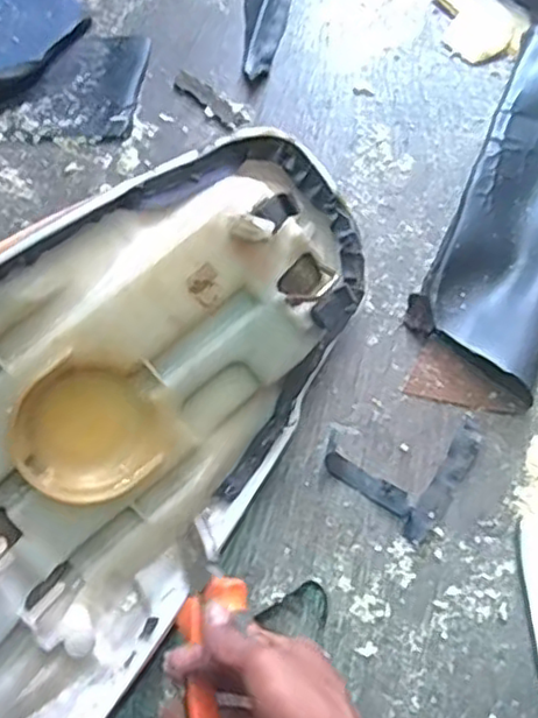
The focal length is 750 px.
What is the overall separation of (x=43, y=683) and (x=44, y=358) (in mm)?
211

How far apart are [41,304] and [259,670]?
254mm

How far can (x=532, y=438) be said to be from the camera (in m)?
0.599

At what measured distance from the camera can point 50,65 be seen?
2.359ft

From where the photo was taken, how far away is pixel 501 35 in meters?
0.730

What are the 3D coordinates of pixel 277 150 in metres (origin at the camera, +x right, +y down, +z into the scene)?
(0.006, -0.154, 0.551)

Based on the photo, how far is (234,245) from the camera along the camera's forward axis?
19.84 inches

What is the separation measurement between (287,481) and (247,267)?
17.8cm

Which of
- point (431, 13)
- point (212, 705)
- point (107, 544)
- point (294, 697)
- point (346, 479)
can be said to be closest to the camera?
point (294, 697)

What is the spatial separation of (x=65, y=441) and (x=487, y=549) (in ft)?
1.059

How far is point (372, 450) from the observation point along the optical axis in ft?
1.960

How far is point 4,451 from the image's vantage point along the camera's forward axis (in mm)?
477

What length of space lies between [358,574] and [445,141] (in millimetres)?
400

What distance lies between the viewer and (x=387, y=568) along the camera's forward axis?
0.566m

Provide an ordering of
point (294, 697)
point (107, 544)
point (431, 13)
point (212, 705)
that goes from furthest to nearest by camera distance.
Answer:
point (431, 13) > point (107, 544) > point (212, 705) > point (294, 697)

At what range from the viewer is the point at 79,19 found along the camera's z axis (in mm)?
739

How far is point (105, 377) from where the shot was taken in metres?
0.499

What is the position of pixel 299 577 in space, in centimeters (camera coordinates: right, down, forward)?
(2.3, 16.3, 56.4)

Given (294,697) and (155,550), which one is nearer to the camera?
(294,697)

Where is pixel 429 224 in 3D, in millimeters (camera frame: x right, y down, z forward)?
(144, -121, 668)

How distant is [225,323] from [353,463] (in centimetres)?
16.2

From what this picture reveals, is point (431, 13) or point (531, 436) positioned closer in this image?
point (531, 436)

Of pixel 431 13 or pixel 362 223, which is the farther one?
pixel 431 13
